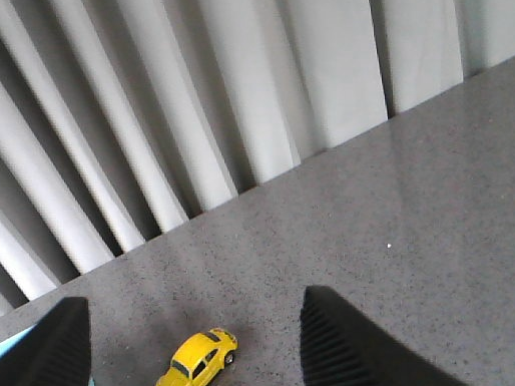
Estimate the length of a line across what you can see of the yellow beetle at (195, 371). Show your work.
Real size ≈ 4.8 cm
Endpoints: (175, 354), (208, 382)
Apparent size = √((208 − 175)² + (382 − 354)²) = 43 px
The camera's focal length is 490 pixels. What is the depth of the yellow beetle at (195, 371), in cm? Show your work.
Depth = focal length × real size / apparent size = 490 × 4.8 / 43 = 54.7 cm
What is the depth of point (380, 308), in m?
0.56
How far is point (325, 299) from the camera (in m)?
0.10
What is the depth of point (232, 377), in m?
0.56
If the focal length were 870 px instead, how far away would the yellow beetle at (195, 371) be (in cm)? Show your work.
Depth = focal length × real size / apparent size = 870 × 4.8 / 43 = 97.1 cm
